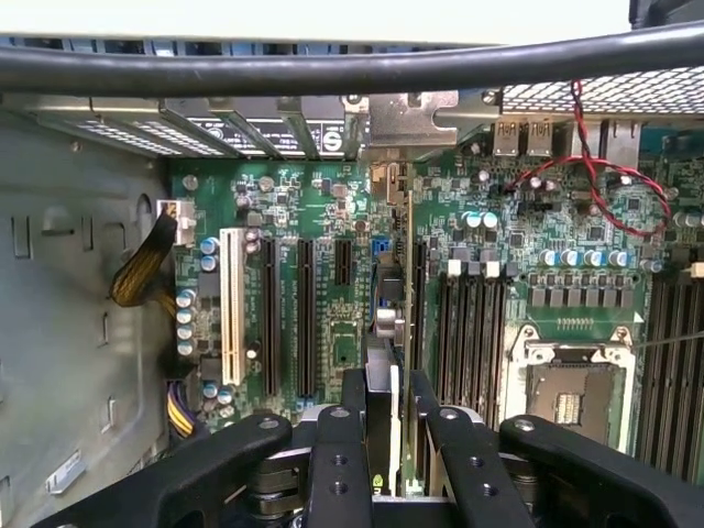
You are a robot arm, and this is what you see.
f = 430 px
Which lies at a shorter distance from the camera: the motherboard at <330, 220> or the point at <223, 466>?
the point at <223, 466>
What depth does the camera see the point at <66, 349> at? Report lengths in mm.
164 millimeters
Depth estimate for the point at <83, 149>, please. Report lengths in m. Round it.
0.17 meters
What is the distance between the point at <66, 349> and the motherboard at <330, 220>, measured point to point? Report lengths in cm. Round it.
14 centimeters
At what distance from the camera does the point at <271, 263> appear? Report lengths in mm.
239 millimeters
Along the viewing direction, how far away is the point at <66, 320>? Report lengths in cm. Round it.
16 centimeters
